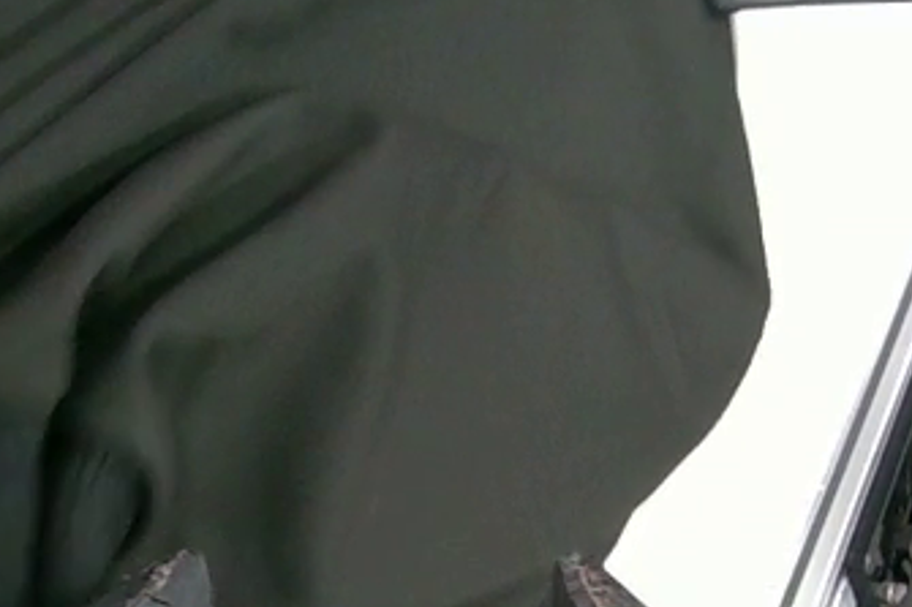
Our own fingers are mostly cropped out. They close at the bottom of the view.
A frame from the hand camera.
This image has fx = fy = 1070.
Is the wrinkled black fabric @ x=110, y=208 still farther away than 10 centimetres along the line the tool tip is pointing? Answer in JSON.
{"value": false}
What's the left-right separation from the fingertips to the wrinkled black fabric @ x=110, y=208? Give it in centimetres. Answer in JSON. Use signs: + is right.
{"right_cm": -4.5}
